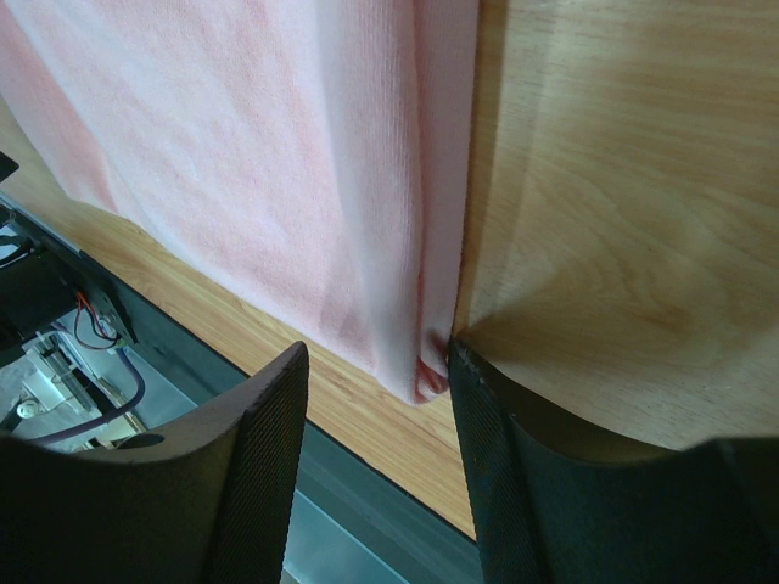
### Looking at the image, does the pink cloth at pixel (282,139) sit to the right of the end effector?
No

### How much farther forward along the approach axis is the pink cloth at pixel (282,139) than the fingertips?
3.2 cm

